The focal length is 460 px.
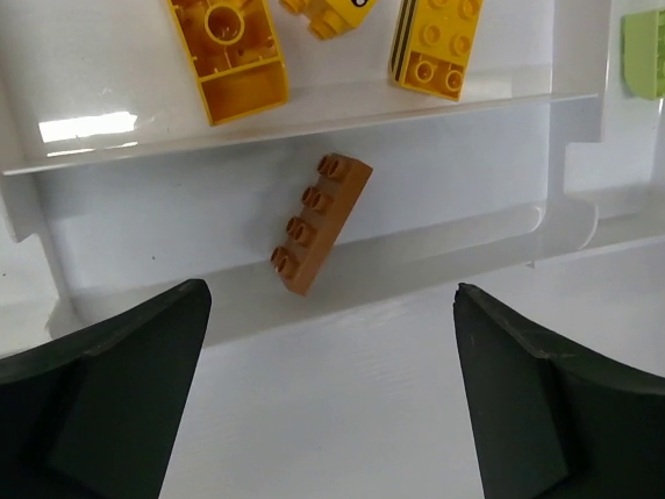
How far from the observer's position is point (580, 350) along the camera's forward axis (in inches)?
3.55

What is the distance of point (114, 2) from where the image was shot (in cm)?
17.4

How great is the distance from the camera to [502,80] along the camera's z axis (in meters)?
0.238

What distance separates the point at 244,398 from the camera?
0.246m

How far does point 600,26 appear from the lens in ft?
0.706

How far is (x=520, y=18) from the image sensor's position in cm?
23.1

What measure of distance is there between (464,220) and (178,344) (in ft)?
0.585

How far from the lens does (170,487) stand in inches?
9.72

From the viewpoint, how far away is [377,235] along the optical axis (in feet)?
0.788

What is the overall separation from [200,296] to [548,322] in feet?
0.817

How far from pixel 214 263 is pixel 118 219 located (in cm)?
4.6

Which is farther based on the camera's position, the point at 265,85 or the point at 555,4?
the point at 555,4

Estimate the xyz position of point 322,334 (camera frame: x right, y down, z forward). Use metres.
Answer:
(-0.005, 0.046, 0.250)

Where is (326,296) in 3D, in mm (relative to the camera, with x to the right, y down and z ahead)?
(-3, 22, 222)

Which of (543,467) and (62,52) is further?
(62,52)

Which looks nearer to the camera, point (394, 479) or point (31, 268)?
point (31, 268)

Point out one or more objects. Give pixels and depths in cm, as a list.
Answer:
- orange-brown four-stud brick [322,223]: 19.7 cm

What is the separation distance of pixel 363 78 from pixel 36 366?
0.592ft
